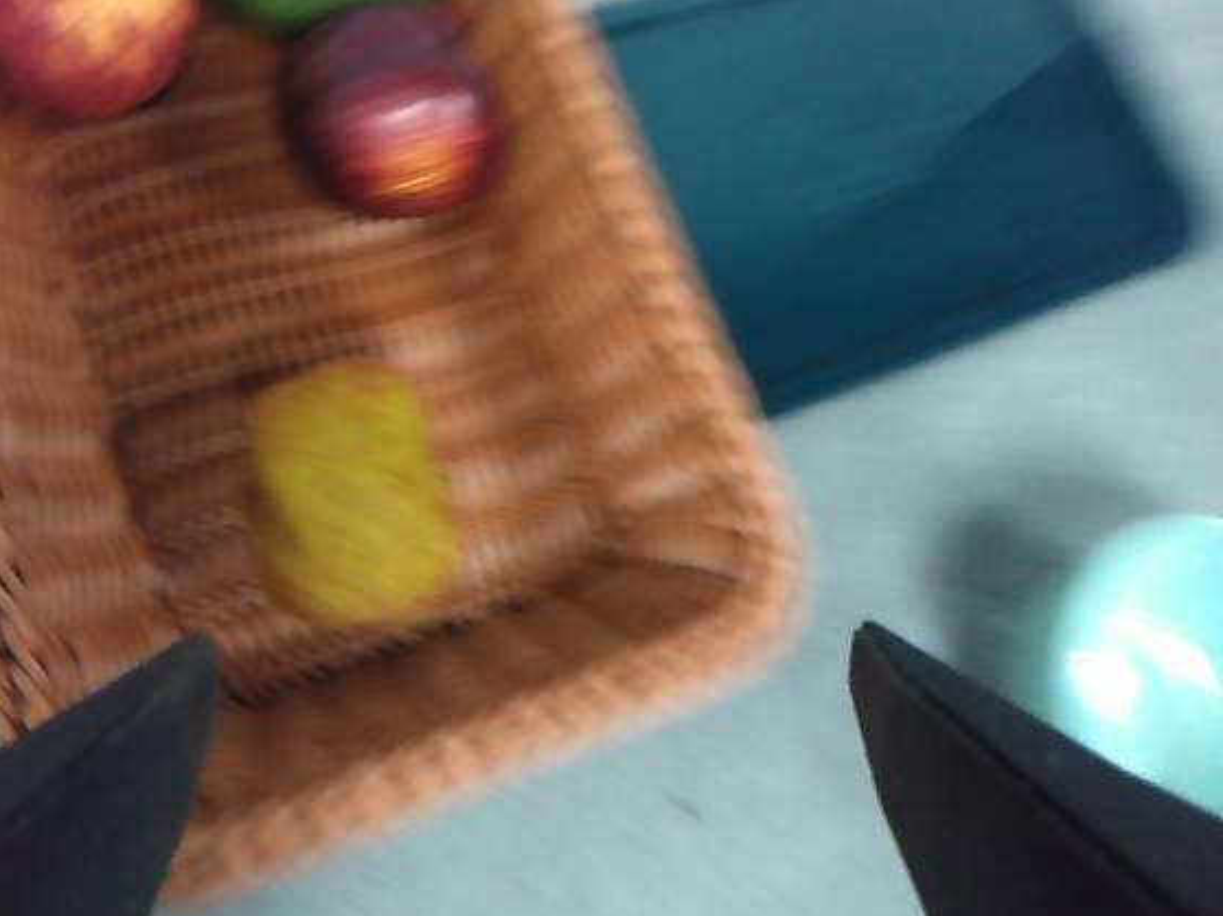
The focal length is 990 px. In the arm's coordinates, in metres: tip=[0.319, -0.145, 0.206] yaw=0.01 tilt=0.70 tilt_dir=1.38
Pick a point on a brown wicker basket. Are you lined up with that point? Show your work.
Brown wicker basket: at (90, 283)
Spot straight below the gripper: (454, 707)
Error right in the image ≈ -0.108 m
Error up in the image ≈ 0.122 m
Image right, in the arm's axes = (cos(yaw), sin(yaw)) = (cos(0.01), sin(0.01)) = (1.000, 0.010)
Image up, in the arm's axes = (-sin(yaw), cos(yaw)) = (-0.010, 1.000)
Move = error right × image right + error up × image up = -0.108 × (1.000, 0.010) + 0.122 × (-0.010, 1.000) = (-0.109, 0.121) m
Goal = tip + move = (0.319, -0.145) + (-0.109, 0.121) = (0.210, -0.024) m
Distance to move = √((-0.109)² + 0.121²) = 0.163 m
Lined up (within 0.02 m)? 0.163 ≥ 0.02, so no
